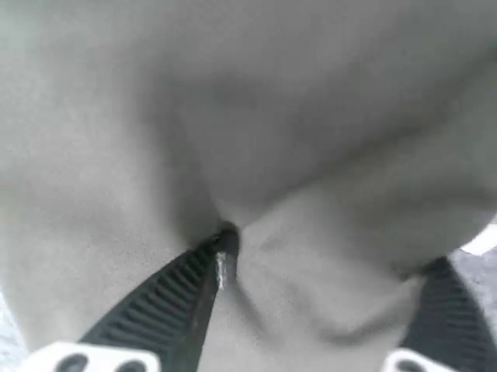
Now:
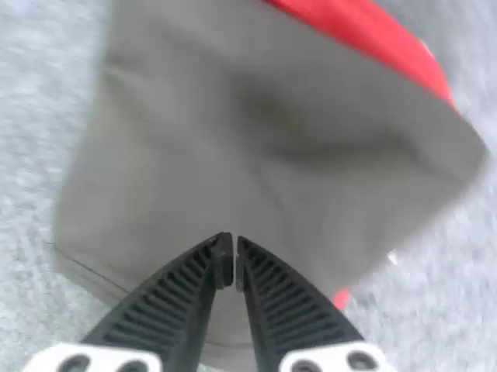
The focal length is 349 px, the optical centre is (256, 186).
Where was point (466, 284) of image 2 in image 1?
out of view
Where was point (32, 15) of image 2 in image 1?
out of view
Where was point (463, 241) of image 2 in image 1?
out of view
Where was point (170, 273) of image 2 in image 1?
on the gripper
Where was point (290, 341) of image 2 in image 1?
on the gripper
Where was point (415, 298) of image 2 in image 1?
out of view
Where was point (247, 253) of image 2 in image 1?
moved
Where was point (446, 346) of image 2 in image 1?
out of view
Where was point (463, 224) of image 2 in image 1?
out of view
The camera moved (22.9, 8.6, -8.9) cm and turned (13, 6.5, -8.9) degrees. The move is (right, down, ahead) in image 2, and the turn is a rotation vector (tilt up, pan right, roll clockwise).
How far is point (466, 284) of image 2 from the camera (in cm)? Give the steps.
In image 1: out of view, so can't triangulate
Depth ≈ 25.8 cm
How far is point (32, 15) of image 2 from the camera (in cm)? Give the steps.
In image 1: out of view, so can't triangulate
Depth ≈ 18.8 cm
